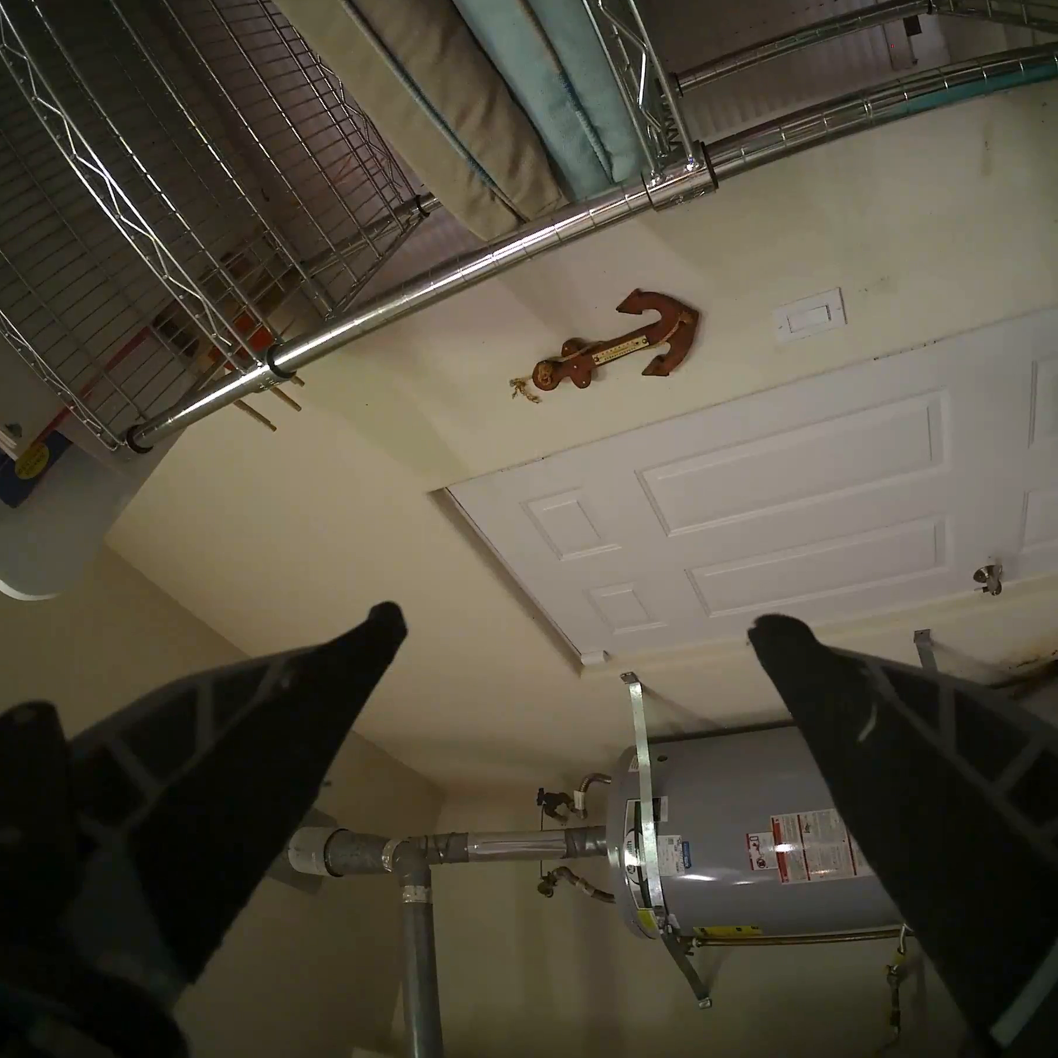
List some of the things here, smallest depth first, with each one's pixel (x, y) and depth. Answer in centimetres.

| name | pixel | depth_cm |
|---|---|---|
| gray metal pipe | [423, 205] | 87.6 |
| white light switch | [803, 318] | 92.4 |
| brown wooden anchor | [677, 325] | 93.2 |
| gray water heater | [752, 840] | 148.4 |
| gray metal pipe | [344, 852] | 178.4 |

